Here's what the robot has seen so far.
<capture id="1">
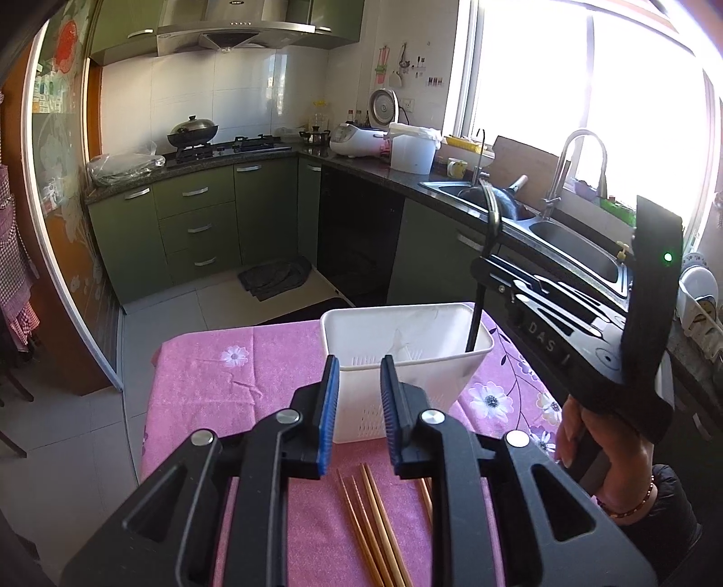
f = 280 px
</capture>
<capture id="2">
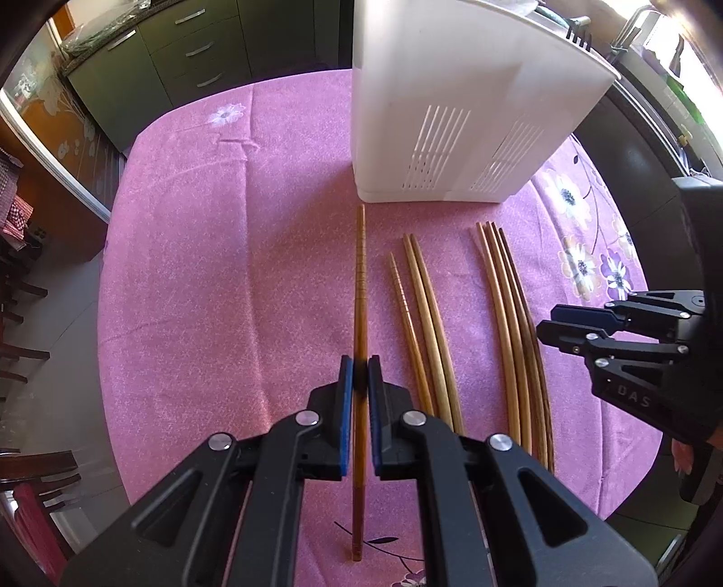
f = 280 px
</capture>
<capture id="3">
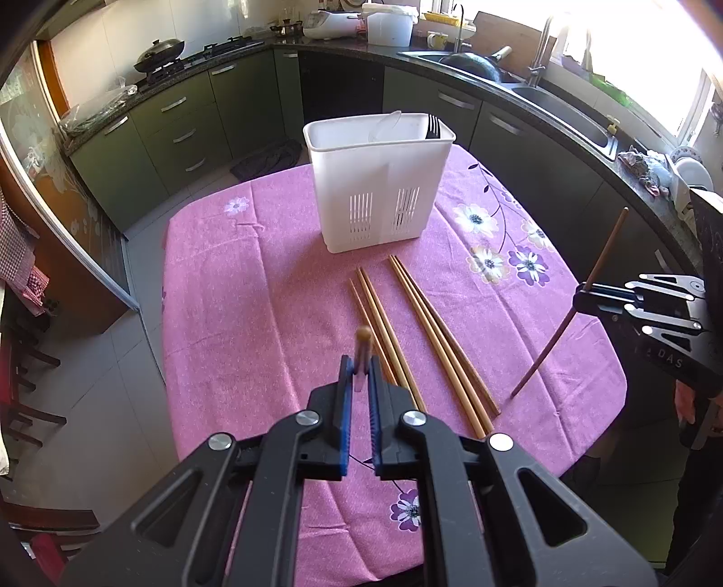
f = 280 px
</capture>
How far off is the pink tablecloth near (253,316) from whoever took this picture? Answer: 0.31 meters
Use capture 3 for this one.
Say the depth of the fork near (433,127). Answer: 0.26 meters
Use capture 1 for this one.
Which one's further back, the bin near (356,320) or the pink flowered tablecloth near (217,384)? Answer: the pink flowered tablecloth
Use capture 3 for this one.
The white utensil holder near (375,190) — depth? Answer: 0.27 meters
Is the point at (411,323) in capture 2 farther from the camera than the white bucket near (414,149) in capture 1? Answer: nope
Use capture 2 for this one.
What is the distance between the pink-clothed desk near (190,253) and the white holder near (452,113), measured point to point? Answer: 0.20 meters
